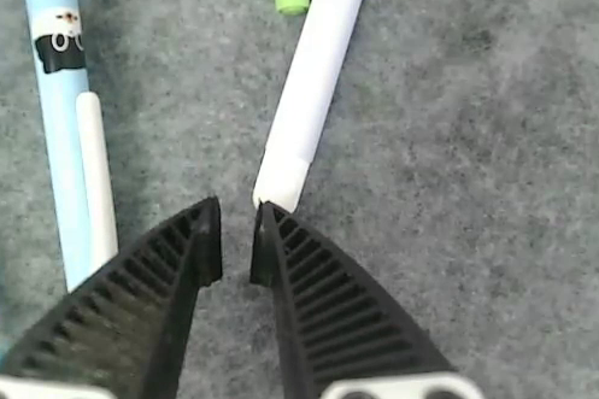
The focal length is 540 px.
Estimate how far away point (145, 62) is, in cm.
13.7
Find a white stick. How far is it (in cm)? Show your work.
Location: (322, 72)
Endpoints: (306, 15), (352, 30)
Apparent size = sqrt((352 - 306)^2 + (30 - 15)^2) = 48 px
True size: about 1.2 cm
Depth = focal length * true size / apparent size = 540 * 1.2 / 48 = 13.5 cm
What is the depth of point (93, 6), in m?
0.137
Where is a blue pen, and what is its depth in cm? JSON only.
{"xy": [57, 23], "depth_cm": 11.8}
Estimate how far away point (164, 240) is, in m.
0.108
